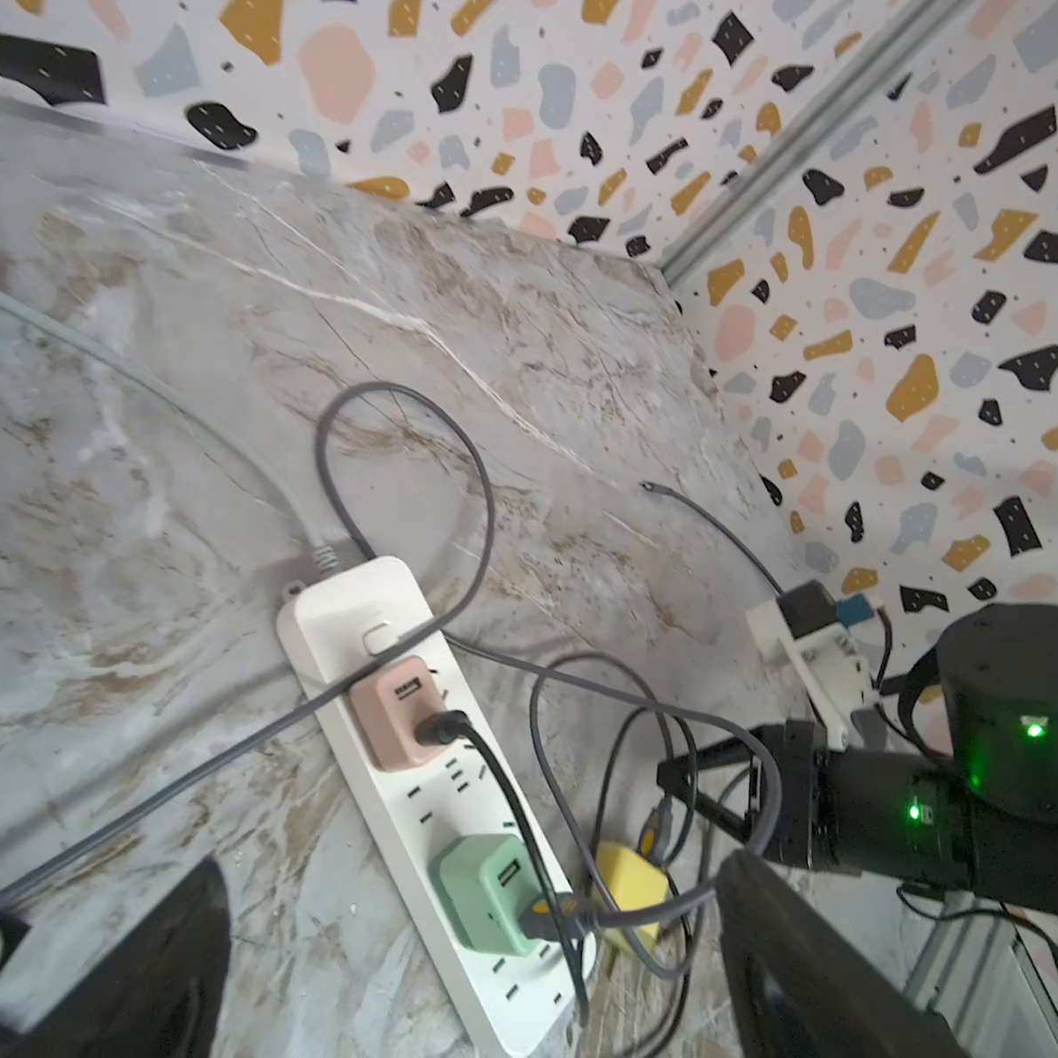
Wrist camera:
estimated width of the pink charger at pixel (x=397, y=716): 0.04 meters
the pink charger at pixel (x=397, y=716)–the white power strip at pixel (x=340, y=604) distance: 0.08 meters
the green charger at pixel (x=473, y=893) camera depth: 0.25 meters
